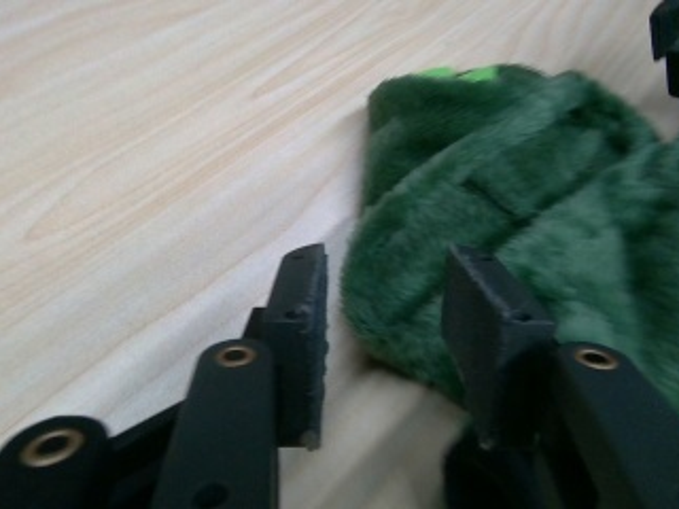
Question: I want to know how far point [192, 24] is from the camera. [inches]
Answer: 9 in.

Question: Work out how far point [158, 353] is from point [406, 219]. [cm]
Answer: 8 cm.

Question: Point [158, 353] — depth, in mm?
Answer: 136 mm.

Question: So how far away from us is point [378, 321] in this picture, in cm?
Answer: 13 cm.

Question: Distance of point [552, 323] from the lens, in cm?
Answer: 7 cm.

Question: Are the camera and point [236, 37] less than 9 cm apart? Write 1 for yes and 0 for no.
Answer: 0

